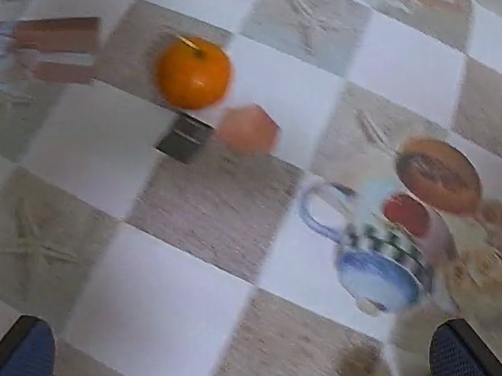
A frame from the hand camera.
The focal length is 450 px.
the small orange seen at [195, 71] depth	8.2 in
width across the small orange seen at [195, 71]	1.4 in
